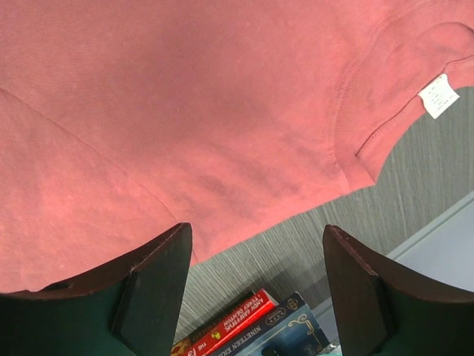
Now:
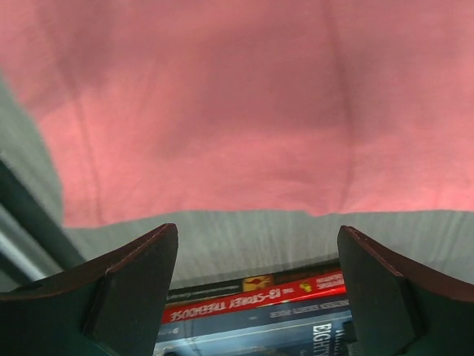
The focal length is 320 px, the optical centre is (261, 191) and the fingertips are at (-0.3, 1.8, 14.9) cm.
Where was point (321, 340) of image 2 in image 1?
out of view
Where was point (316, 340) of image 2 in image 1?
out of view
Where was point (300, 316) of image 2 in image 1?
out of view
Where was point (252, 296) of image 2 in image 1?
out of view
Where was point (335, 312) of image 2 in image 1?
[245, 347]
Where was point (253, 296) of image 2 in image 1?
out of view
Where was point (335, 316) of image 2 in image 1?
[249, 349]
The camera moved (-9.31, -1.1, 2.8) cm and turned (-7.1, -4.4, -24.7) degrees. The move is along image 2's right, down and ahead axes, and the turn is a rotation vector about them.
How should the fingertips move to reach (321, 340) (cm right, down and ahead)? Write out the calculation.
In image 1: out of view, so can't triangulate
Depth ≈ 26.7 cm
Right of the camera ≈ 5.0 cm
Down from the camera ≈ 12.6 cm
From the fingertips = (right, down, depth) − fingertips = (5.0, 12.6, 26.7) − (-0.3, 1.8, 14.9) = (5.3, 10.8, 11.8) cm
Would closing now pinch that exact spot? no
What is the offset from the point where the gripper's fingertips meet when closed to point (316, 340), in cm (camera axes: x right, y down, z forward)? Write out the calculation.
In image 1: out of view, so can't triangulate
Depth ≈ 26.5 cm
Right of the camera = (x − centre x) × depth ÷ focal length = (316 − 261) × 26.5 ÷ 320 = 4.6 cm
Down from the camera = (y − centre y) × depth ÷ focal length = (340 − 191) × 26.5 ÷ 320 = 12.3 cm
From the fingertips = (right, down, depth) − fingertips = (4.6, 12.3, 26.5) − (-0.3, 1.8, 14.9) = (4.9, 10.5, 11.6) cm
Would closing now pinch that exact spot? no
